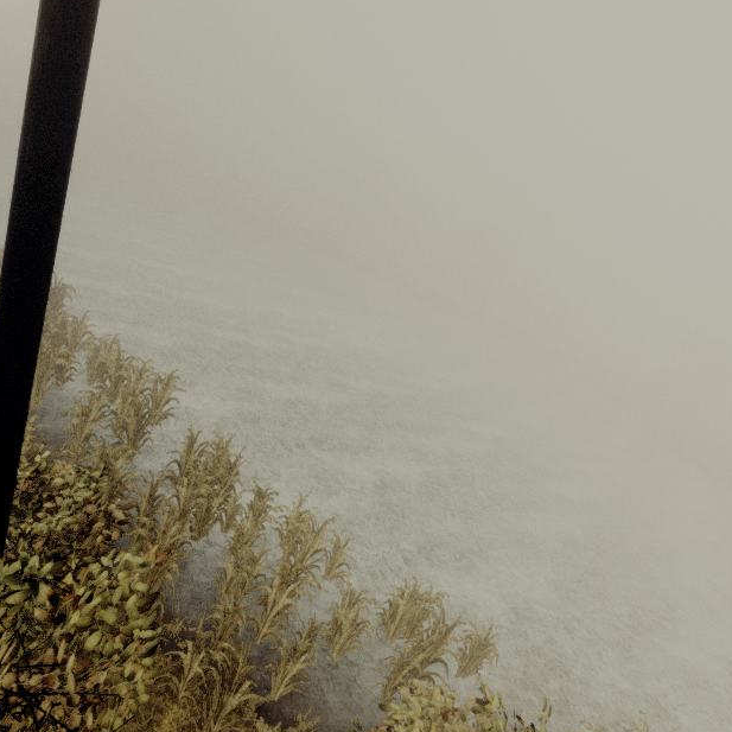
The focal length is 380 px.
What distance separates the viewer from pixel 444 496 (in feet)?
44.7

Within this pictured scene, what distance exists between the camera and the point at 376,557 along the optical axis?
9.93 metres

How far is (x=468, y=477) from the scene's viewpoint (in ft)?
51.0

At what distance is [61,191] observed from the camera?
2.32 meters

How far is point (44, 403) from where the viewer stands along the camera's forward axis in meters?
10.0

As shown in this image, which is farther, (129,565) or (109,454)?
(109,454)

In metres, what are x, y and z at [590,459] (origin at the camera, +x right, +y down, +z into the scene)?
(14.03, 5.84, 23.82)

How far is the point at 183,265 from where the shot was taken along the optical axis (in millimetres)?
27464

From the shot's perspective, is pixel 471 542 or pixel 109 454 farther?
pixel 471 542

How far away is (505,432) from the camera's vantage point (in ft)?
72.5

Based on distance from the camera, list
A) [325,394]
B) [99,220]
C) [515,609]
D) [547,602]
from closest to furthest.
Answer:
1. [515,609]
2. [547,602]
3. [325,394]
4. [99,220]

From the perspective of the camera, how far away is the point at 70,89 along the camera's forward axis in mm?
2117

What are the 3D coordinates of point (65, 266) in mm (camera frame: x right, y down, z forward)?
(-14945, -4982, 18841)

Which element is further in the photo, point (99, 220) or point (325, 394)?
point (99, 220)

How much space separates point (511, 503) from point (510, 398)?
15.8m

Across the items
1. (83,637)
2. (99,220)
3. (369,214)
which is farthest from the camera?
(369,214)

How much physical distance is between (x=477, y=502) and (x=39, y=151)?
14806mm

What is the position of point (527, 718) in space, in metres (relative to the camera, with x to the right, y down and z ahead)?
(3.24, 7.07, 7.70)
